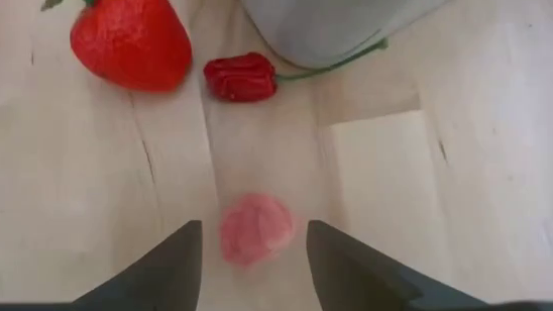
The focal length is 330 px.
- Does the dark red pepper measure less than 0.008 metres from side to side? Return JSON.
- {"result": false}
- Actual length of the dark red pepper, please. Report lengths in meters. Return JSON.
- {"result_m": 0.028}
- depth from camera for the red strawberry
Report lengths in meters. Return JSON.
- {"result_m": 0.107}
